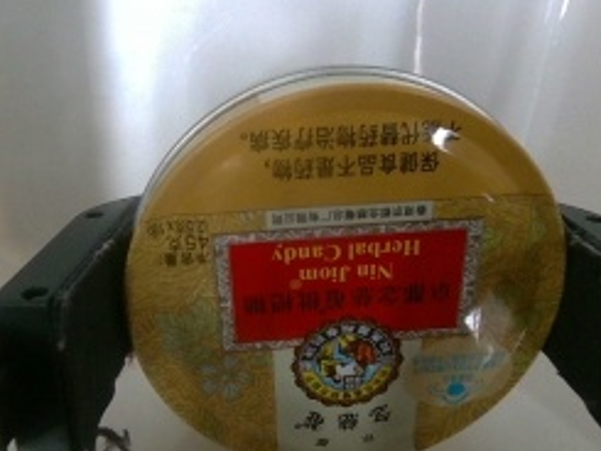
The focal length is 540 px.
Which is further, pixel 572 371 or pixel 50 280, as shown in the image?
pixel 572 371

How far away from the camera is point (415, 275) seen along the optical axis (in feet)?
0.265

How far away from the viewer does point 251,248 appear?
0.253 feet

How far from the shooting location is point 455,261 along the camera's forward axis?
3.18 inches

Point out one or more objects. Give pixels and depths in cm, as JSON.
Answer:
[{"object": "round gold candy tin", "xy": [344, 283], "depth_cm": 8.0}]

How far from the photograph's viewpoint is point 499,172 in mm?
76

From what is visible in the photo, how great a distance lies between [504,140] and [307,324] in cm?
3.9

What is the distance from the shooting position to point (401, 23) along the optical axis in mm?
139

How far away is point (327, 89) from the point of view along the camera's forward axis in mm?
69

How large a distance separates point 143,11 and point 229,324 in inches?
3.40

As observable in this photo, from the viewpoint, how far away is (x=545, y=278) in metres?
0.084

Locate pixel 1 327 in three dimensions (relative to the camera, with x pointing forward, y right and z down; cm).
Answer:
(6.5, -3.7, 1.3)

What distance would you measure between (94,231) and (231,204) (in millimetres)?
25

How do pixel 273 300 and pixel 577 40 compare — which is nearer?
pixel 273 300

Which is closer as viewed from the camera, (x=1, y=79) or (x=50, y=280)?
(x=50, y=280)

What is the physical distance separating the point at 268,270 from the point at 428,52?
0.305 feet

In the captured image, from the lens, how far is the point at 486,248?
81mm

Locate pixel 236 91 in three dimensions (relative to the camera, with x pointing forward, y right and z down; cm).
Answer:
(14.0, -1.7, -3.6)
